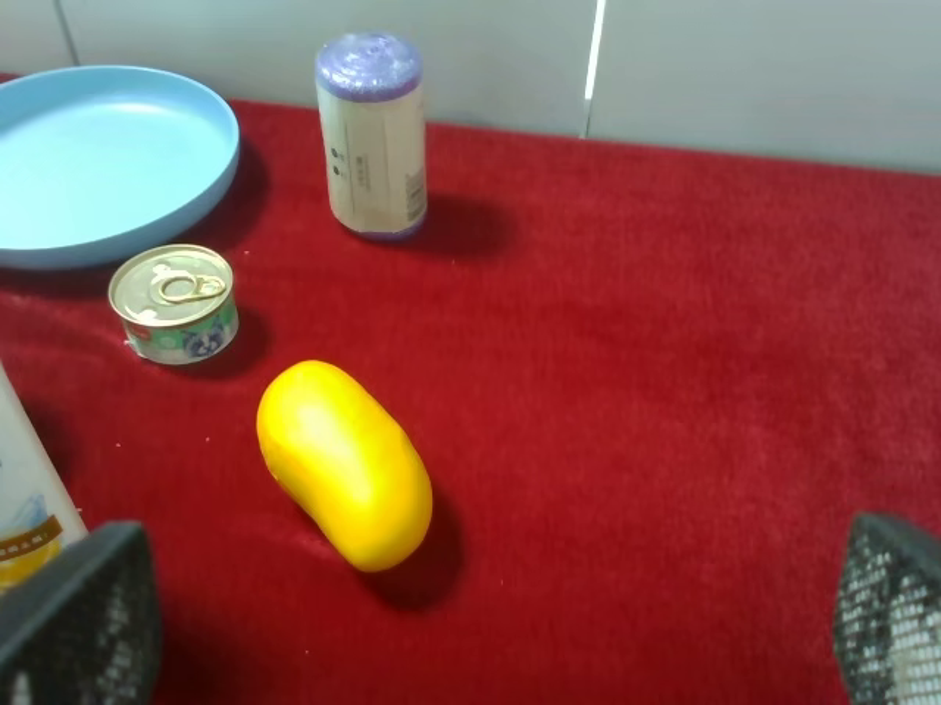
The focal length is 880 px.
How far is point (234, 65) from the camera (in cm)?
72.0
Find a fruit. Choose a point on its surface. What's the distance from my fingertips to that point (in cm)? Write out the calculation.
Where the fingertips would meet: pixel (501, 585), depth ≈ 12.0 cm
Fruit: pixel (334, 448), depth ≈ 40.0 cm
Forward = object depth − fingertip depth = 40.0 − 12.0 = 28.0 cm
Right of the fingertips ≈ -6.4 cm
Down from the fingertips ≈ 1.0 cm
Straight-line distance = √(forward² + right² + down²) = √(28.0² + (-6.4)² + 1.0²) = 28.7 cm
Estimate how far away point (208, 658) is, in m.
0.39
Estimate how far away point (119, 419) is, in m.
0.48
